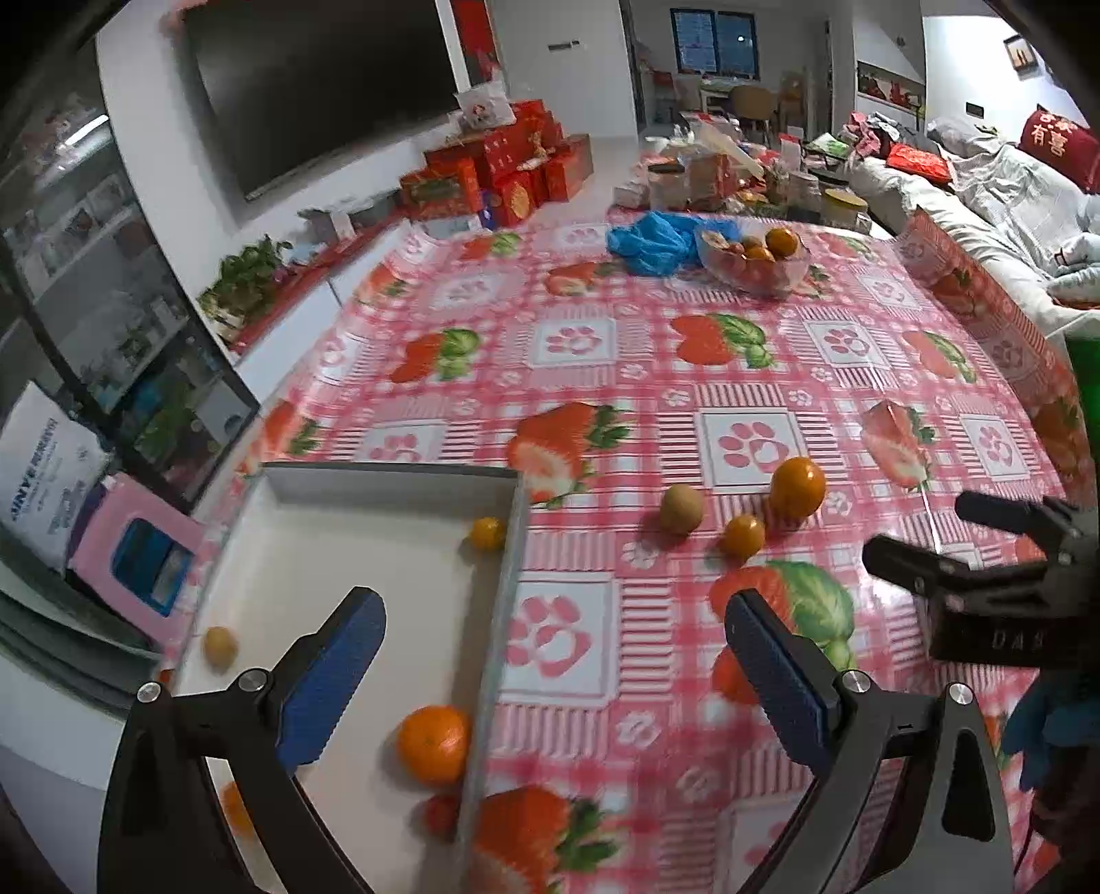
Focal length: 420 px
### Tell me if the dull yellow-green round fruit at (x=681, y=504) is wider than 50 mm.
no

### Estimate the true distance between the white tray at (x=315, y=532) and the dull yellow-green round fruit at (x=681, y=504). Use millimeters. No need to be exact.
243 mm

